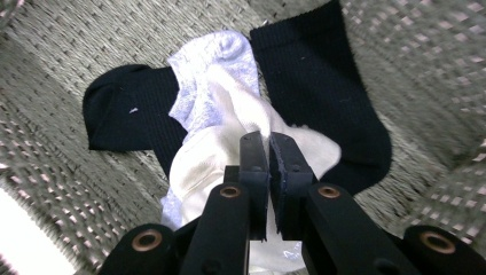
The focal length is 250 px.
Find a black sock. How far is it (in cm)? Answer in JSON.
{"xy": [300, 46], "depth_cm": 19.9}
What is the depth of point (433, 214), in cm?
16.8
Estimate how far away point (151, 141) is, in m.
0.207
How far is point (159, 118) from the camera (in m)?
0.204
